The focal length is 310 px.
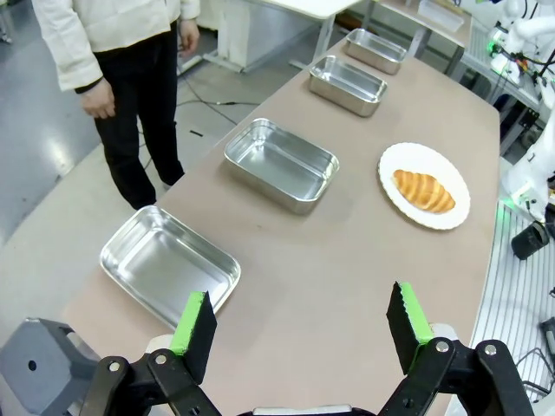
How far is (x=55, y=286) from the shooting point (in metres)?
1.24

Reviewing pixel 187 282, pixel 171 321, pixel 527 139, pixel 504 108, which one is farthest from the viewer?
pixel 527 139

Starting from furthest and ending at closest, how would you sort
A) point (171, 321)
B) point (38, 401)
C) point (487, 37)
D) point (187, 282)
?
1. point (487, 37)
2. point (38, 401)
3. point (187, 282)
4. point (171, 321)

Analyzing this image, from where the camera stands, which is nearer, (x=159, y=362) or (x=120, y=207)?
(x=159, y=362)

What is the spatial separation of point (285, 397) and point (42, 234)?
1.60m

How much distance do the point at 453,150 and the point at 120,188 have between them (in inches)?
50.38

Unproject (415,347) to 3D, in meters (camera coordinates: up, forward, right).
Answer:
(-0.047, 0.096, 0.049)

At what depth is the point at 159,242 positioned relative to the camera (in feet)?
1.56

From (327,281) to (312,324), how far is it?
0.246ft

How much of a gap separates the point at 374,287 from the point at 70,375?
82.1cm

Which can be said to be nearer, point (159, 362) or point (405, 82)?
point (159, 362)

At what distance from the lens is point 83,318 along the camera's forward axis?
390 millimetres

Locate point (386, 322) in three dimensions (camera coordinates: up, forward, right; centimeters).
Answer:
(-17.5, 45.9, 17.3)

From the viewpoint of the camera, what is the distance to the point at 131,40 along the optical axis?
672 mm

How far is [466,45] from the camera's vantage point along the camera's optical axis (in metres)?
1.12

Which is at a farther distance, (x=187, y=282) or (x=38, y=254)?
(x=38, y=254)

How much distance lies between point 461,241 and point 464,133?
379mm

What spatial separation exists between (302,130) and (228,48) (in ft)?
5.98

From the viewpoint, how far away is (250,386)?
386 millimetres

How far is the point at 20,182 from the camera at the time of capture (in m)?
1.47

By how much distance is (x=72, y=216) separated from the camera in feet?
4.70

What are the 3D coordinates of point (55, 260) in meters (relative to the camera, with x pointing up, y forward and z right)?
(-0.241, 1.300, -1.122)

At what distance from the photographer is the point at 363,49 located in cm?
82.4
